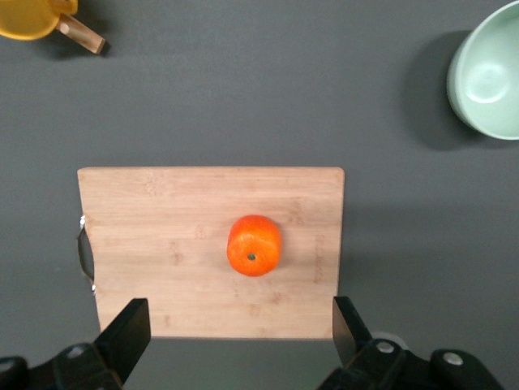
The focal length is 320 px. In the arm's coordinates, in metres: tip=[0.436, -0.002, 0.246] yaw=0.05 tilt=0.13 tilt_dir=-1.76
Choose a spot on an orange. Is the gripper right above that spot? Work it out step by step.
Orange: pixel (254, 244)
Going straight down, the gripper lands at: (259, 208)
Gap right in the picture ~ -0.005 m
Gap up in the picture ~ -0.029 m
Picture right, in the arm's axes = (cos(yaw), sin(yaw)) = (cos(0.05), sin(0.05)) = (0.999, 0.050)
Picture up, in the arm's axes = (-sin(yaw), cos(yaw)) = (-0.050, 0.999)
Move = gap right * picture right + gap up * picture up = -0.005 * (0.999, 0.050) + (-0.029) * (-0.050, 0.999) = (-0.004, -0.029) m
New position = tip + move = (0.436, -0.002) + (-0.004, -0.029) = (0.432, -0.031) m
Distance to move = sqrt((-0.004)**2 + (-0.029)**2) = 0.029 m
Lined up (within 0.02 m)? 0.029 >= 0.02, so no
